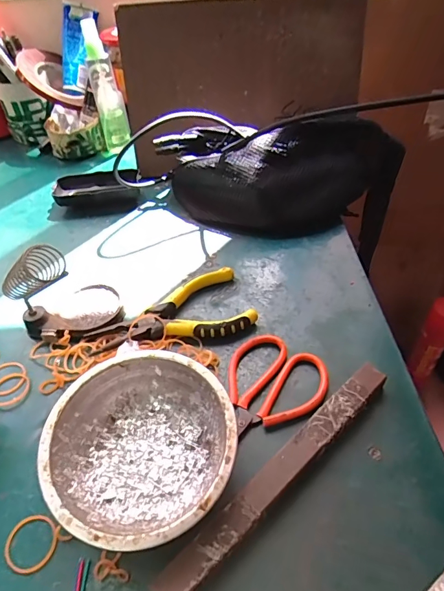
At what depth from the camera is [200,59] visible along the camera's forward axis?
1.606ft

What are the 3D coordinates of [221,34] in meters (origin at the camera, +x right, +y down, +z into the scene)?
(-0.001, -0.302, 0.472)

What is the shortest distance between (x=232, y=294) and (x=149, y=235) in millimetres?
140

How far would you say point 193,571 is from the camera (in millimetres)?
241

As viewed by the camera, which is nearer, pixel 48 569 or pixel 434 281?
pixel 48 569

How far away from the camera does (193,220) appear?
1.626 feet

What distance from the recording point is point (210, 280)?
0.413 metres

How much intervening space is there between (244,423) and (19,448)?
0.174 m

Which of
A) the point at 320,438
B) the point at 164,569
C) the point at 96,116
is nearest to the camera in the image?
the point at 164,569

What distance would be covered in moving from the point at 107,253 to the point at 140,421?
220mm

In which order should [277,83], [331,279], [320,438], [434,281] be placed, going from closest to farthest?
[320,438], [331,279], [277,83], [434,281]

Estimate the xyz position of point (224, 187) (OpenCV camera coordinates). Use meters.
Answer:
(0.003, -0.124, 0.470)

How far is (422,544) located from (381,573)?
33 millimetres

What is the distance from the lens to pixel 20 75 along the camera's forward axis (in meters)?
0.568

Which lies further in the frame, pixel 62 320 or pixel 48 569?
pixel 62 320

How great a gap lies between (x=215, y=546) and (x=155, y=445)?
0.083 meters

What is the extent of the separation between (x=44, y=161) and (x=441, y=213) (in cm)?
79.6

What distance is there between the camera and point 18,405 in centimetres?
34.0

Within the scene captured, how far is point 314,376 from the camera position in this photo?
0.340 m

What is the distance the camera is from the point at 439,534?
260 mm

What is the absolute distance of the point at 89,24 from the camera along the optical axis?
1.644 ft

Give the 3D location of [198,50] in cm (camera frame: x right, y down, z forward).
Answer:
(-2.8, -29.2, 48.5)

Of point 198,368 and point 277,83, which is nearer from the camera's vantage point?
point 198,368
